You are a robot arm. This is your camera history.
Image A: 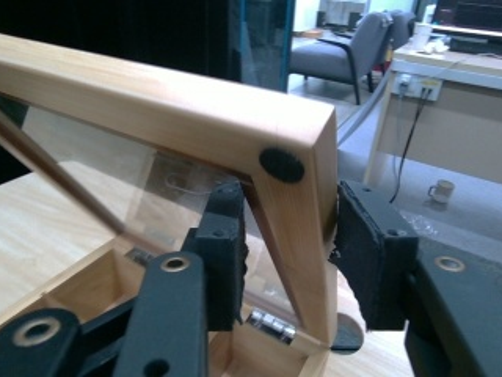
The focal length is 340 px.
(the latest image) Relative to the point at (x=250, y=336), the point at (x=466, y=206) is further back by 4.8 feet.
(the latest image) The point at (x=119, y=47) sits 4.4 feet from the camera.
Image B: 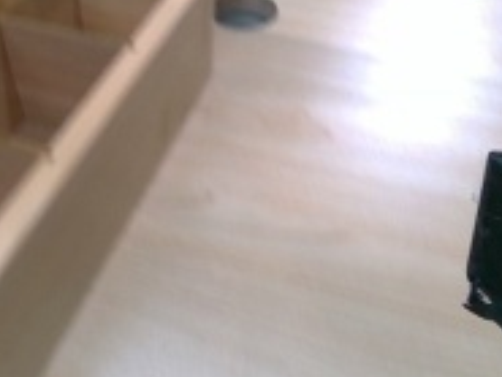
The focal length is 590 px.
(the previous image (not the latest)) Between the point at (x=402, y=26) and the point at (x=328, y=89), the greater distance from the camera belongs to the point at (x=328, y=89).
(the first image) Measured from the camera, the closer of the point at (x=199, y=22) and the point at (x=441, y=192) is the point at (x=199, y=22).
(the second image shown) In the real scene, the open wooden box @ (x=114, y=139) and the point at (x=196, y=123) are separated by 0.3 feet, point to point.
